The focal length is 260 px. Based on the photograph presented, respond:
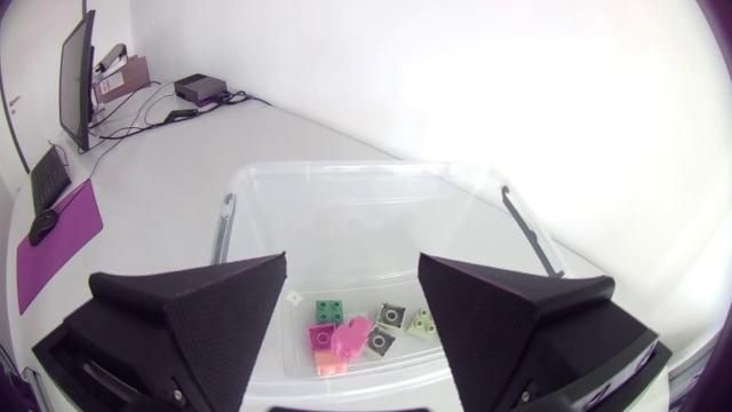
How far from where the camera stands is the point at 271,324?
28.0cm

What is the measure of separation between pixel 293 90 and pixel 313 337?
1.968 feet

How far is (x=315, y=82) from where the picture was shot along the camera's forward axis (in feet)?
1.965

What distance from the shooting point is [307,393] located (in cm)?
10.0

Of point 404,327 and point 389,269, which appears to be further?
point 389,269

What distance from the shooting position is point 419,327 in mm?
274

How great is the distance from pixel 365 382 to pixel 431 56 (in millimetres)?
484

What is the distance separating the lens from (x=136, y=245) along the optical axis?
1.050 feet

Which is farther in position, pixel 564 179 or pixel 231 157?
pixel 231 157

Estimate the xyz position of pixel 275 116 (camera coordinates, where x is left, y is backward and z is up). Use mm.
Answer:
(223, -674, 212)

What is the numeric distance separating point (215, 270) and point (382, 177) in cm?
20.3

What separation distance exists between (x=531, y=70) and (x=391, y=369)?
45.6 centimetres

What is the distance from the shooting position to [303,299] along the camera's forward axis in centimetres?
31.3

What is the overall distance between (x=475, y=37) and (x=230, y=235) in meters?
0.454

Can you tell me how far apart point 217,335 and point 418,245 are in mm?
296

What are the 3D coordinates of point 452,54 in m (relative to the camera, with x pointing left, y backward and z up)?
(-0.171, -0.392, 0.246)

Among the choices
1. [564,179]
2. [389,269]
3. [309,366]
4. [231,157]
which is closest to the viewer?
[309,366]

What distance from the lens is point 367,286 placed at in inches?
13.27

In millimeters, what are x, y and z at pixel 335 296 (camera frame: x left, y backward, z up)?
(26, -320, -136)

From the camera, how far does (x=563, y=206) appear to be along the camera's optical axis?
40.4 cm

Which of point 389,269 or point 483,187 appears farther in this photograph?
point 389,269

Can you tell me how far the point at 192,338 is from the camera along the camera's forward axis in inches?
1.79

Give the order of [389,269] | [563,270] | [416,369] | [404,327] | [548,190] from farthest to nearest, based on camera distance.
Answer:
1. [548,190]
2. [389,269]
3. [404,327]
4. [563,270]
5. [416,369]
